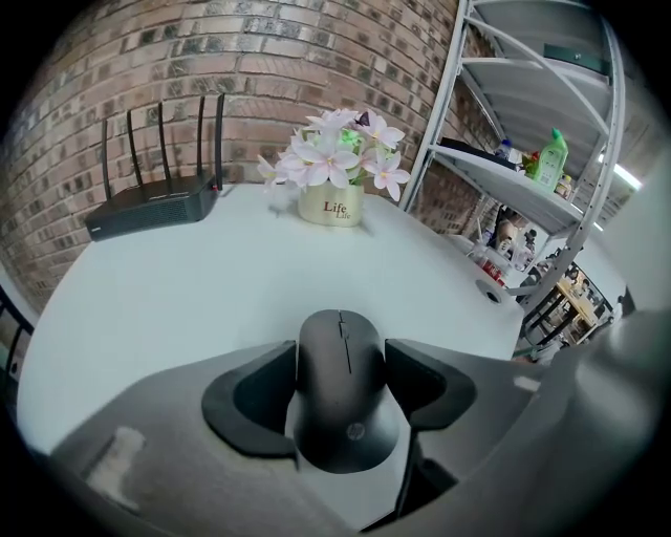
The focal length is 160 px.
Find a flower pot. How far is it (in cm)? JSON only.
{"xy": [325, 203], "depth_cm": 25.6}
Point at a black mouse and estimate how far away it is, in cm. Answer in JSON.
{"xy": [346, 359], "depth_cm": 10.0}
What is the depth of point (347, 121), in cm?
16.5
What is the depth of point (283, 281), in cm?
16.1
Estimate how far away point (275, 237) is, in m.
0.220
